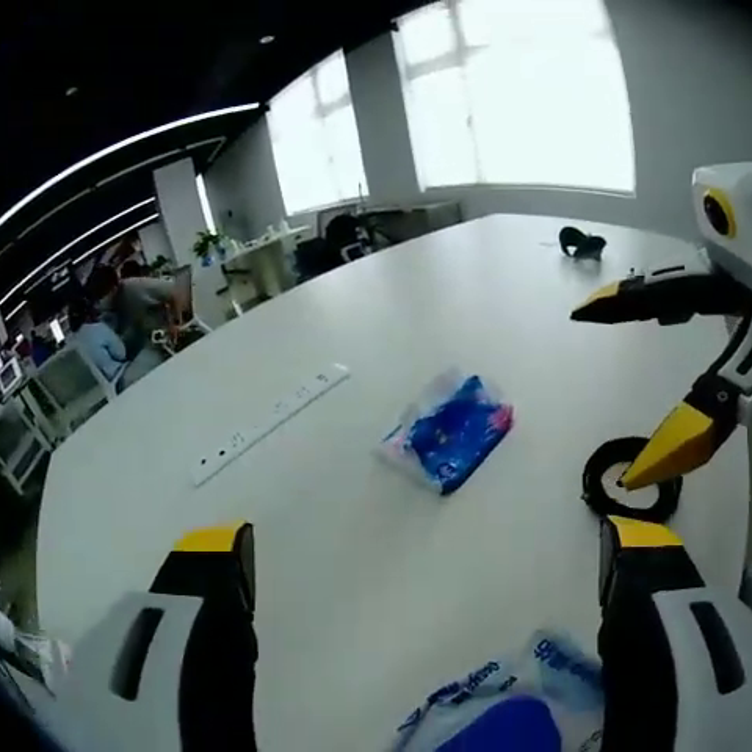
Can you tell how far the small blue packet at pixel 448,431 is from the camera (m)?
Answer: 0.356
More than 0.2 m wide: is that true of the small blue packet at pixel 448,431?
Answer: no
what depth is the power strip at pixel 329,376 at
Use m.
Answer: 0.519
